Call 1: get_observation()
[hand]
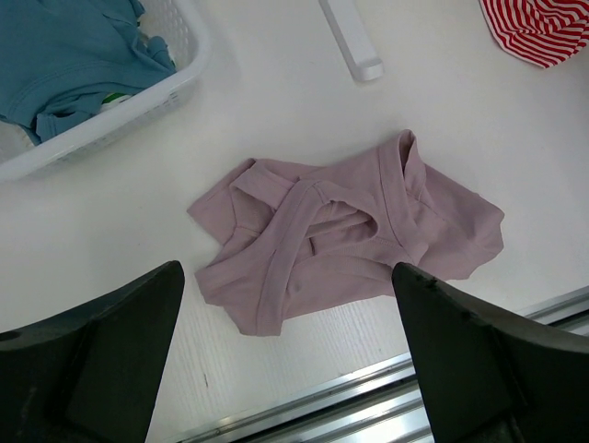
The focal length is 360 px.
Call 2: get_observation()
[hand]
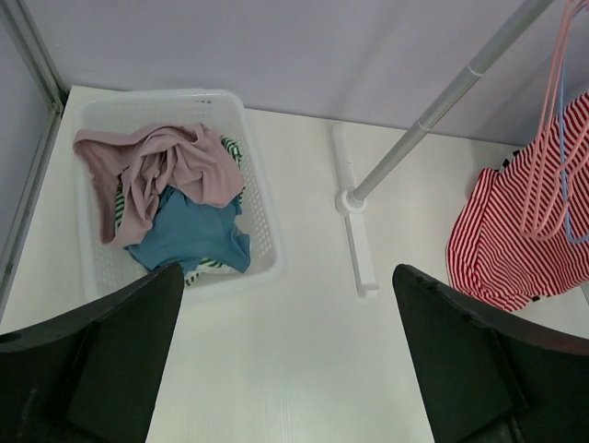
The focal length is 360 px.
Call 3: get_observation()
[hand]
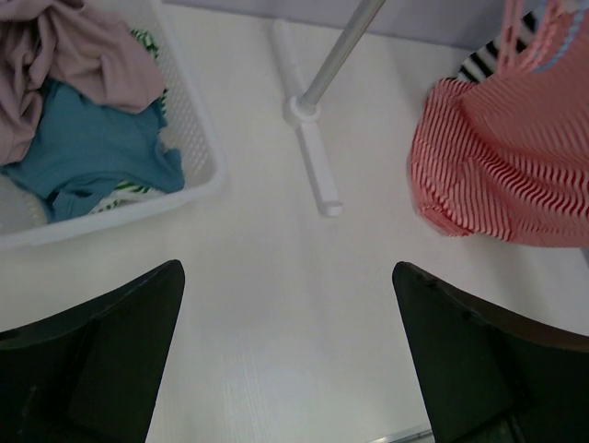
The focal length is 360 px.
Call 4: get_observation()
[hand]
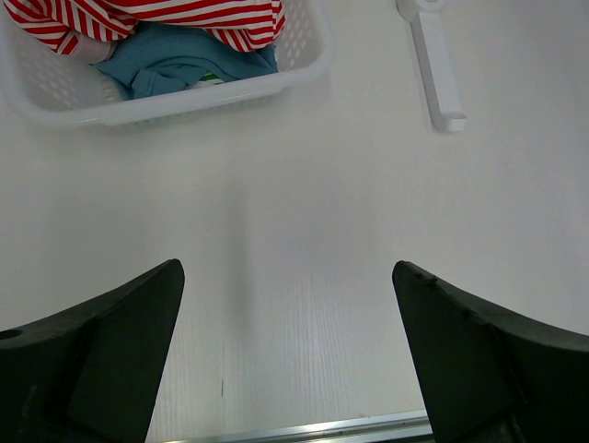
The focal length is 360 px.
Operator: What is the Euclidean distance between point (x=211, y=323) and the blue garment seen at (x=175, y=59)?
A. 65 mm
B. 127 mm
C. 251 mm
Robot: C.
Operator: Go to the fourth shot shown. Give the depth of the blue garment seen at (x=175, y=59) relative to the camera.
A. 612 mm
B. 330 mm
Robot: B.
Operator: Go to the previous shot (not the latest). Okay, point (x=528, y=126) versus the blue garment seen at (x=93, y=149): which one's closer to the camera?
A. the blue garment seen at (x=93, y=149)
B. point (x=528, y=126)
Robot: A.
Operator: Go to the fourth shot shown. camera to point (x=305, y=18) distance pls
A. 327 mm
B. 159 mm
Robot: A.
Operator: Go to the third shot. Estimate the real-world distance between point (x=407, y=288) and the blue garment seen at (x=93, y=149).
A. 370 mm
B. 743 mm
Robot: A.
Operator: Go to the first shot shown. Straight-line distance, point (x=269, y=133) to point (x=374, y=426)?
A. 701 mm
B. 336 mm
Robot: B.
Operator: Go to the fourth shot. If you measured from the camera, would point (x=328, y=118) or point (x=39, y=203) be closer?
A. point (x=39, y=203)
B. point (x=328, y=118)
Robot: A.
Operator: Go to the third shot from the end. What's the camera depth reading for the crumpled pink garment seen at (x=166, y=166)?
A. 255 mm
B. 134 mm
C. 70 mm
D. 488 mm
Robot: D.
